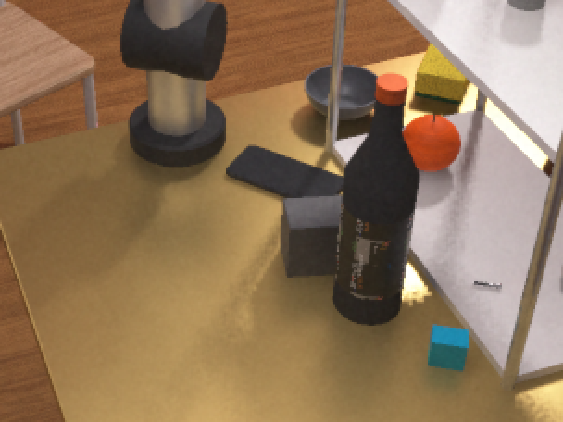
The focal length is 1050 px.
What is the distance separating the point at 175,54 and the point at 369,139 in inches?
13.11

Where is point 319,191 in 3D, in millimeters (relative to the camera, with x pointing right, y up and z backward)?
(47, 26, -1367)

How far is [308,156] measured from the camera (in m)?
1.43

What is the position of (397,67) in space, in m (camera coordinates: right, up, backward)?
(0.171, 0.216, -1.605)

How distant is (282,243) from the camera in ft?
4.19

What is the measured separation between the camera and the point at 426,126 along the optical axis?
53.58 inches

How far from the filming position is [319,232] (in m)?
1.22

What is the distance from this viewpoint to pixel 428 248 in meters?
1.29

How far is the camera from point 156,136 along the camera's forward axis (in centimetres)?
139.9

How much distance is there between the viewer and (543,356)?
1173 millimetres

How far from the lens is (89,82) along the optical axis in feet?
8.02

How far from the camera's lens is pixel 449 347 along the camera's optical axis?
3.759 ft

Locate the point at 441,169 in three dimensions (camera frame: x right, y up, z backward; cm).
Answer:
(20.0, 5.5, -138.3)
